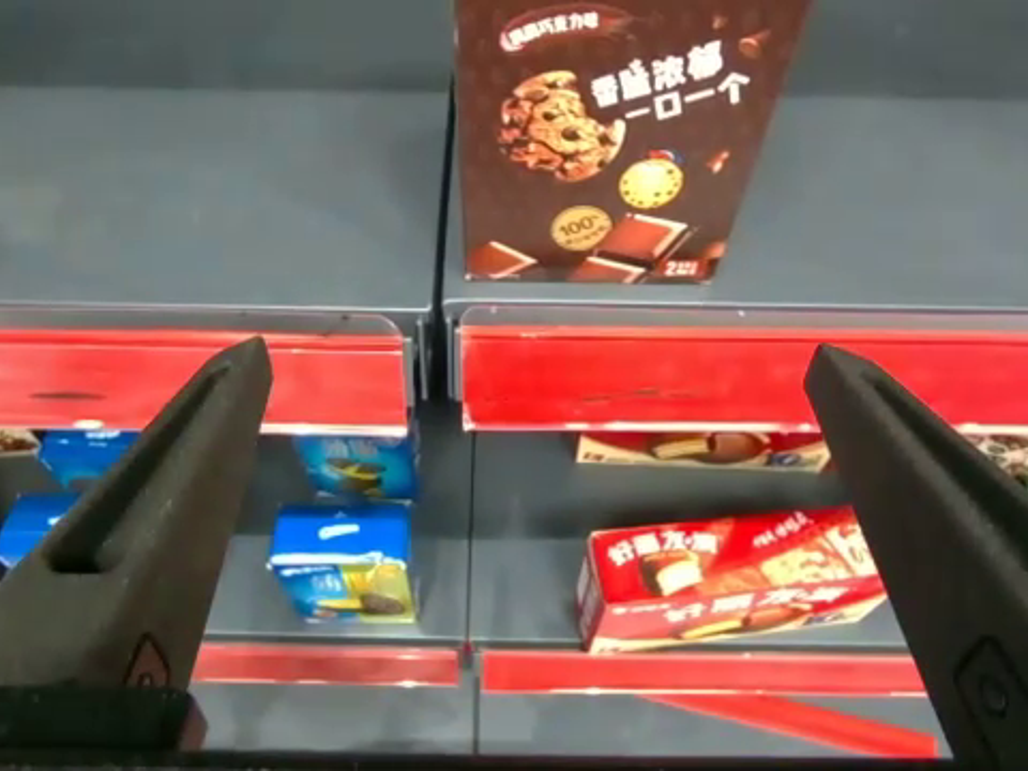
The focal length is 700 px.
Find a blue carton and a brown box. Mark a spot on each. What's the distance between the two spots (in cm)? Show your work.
Blue carton: pixel (341, 545), depth ≈ 49.1 cm
Brown box: pixel (617, 88), depth ≈ 19.4 cm
Offset in the image plane ≈ 24.0 cm
Depth offset = 49.1 - 19.4 = 29.7 cm
Total distance = √(offset in the image plane² + depth offset²) = √(24.0² + 29.7²) = 38.2 cm
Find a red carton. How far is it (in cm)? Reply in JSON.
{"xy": [694, 581], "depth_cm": 49.3}
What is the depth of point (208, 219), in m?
0.29
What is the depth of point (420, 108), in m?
0.34
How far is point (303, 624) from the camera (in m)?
0.57
